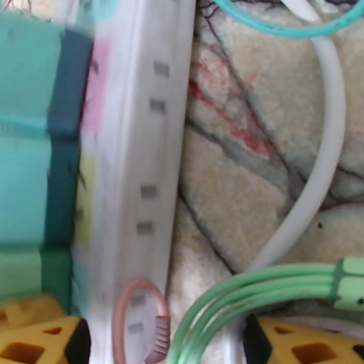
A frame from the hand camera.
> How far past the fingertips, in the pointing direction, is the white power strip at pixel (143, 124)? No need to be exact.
4 centimeters
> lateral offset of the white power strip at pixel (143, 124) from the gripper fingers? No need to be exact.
1 centimeter left
